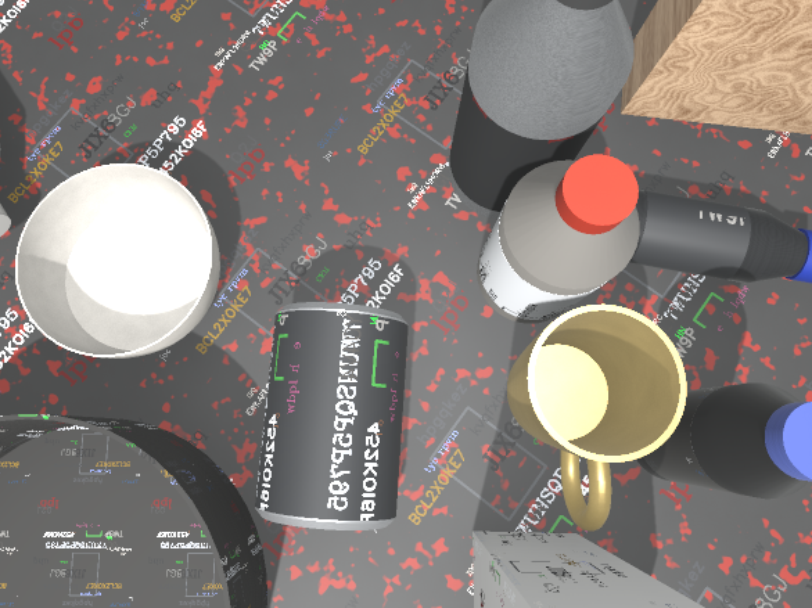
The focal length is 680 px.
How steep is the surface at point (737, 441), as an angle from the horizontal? Approximately 68 degrees
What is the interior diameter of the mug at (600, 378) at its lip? Approximately 2.6 inches
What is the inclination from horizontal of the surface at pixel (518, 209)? Approximately 59 degrees
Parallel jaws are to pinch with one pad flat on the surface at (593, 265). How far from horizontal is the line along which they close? Approximately 31 degrees
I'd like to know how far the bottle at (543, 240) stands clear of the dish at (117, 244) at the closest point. Approximately 6.0 inches
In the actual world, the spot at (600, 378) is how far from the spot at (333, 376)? Approximately 6.6 inches
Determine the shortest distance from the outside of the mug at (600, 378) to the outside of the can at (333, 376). Approximately 2.3 inches
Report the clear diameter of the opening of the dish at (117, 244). Approximately 4.3 inches
